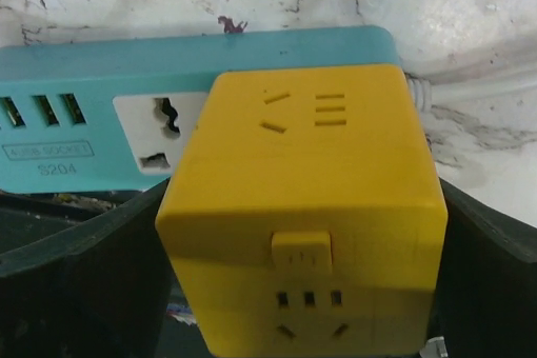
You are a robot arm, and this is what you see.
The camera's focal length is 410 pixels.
**Question:** In image coordinates where y increases downward, which object has the smaller y value: the teal power strip or the yellow cube adapter?
**Answer:** The teal power strip

**Question:** If a robot mixed up left and right and fetched what it thought was the right one of the yellow cube adapter and the teal power strip in this image, which would it bring, the yellow cube adapter or the teal power strip?
**Answer:** The teal power strip

**Question:** Reading the photo as a north-up map, which of the teal power strip or the yellow cube adapter would you reach first when walking in from its northern edge?
**Answer:** The teal power strip

**Question:** Which way should a virtual pan shift the view, right or left, so that the teal power strip drifts toward the edge?
**Answer:** Right

**Question:** If the yellow cube adapter and the teal power strip swapped places, would the yellow cube adapter end up farther from the camera than it is now?
**Answer:** Yes

